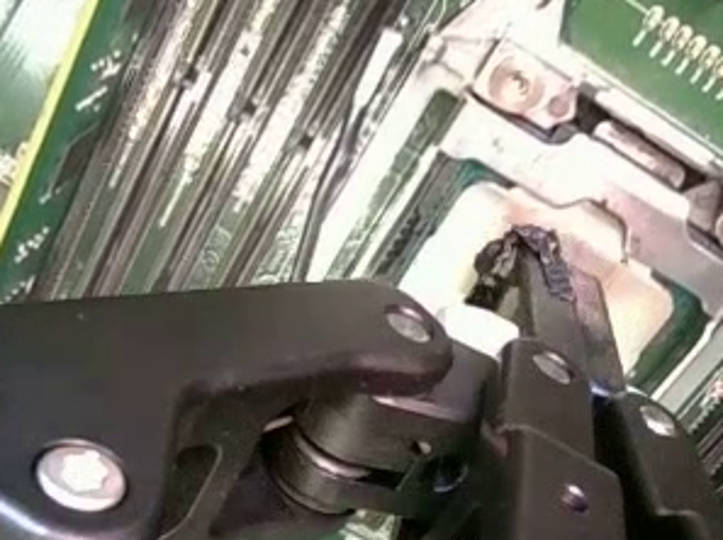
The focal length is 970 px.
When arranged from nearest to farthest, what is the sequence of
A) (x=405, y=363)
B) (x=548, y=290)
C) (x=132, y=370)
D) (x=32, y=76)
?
(x=132, y=370), (x=405, y=363), (x=548, y=290), (x=32, y=76)

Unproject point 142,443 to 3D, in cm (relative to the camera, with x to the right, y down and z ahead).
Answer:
(-1.8, 1.4, 8.0)

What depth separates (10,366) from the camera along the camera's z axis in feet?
0.27

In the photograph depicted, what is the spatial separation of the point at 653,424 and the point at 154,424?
0.230ft

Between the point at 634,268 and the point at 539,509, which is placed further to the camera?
the point at 634,268

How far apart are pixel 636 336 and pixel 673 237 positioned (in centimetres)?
2.0

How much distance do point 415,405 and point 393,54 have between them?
69mm

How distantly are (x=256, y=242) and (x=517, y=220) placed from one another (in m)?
0.05

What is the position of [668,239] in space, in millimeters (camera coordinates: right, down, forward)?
(52, -5, 160)

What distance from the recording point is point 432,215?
168 millimetres

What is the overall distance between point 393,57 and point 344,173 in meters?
0.02

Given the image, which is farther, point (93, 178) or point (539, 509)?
point (93, 178)

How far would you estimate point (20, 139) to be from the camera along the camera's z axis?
0.575ft

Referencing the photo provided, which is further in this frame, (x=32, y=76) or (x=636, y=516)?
(x=32, y=76)

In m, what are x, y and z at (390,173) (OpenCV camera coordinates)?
(0.005, -0.016, 0.168)

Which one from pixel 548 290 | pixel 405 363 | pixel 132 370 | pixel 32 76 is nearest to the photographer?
pixel 132 370

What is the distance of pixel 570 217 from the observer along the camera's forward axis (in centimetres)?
16.1

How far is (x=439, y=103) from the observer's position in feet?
0.53

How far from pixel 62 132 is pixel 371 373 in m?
0.07

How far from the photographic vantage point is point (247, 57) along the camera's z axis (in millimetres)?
162

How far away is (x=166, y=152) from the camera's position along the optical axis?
0.17 meters

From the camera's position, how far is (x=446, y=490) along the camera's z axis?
0.376ft

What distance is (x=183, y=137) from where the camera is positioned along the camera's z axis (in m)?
0.17
